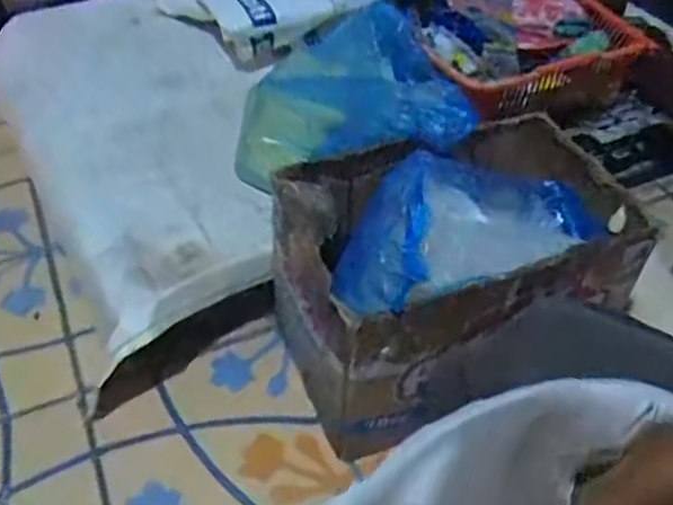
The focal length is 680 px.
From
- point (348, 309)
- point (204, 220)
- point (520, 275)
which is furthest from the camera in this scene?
point (204, 220)

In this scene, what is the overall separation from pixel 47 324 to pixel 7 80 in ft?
1.449

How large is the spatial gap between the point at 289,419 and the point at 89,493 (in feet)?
0.726

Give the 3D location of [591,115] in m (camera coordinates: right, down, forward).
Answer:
(0.391, -0.210, 1.029)

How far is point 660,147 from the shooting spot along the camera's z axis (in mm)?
1124

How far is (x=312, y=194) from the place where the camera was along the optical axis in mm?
698

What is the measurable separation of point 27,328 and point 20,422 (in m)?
0.141

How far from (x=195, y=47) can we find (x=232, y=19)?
96 millimetres

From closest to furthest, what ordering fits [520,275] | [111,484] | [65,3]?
1. [520,275]
2. [111,484]
3. [65,3]

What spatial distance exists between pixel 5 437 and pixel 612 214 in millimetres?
710

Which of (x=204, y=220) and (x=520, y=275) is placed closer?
(x=520, y=275)

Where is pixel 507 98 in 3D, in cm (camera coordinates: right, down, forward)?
(23.6, -21.2, 92.6)

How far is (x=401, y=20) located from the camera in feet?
2.903

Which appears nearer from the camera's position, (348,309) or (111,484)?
(348,309)

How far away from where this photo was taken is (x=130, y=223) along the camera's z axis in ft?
2.794

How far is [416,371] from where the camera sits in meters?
0.664

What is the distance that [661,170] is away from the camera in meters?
1.161

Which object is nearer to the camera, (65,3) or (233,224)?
(233,224)

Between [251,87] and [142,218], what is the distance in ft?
0.806

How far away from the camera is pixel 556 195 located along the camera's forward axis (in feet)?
2.507

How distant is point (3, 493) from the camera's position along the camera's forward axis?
69.0 cm

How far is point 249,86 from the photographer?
95.7 centimetres

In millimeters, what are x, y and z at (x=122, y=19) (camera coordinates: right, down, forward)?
(-359, -390, 1139)
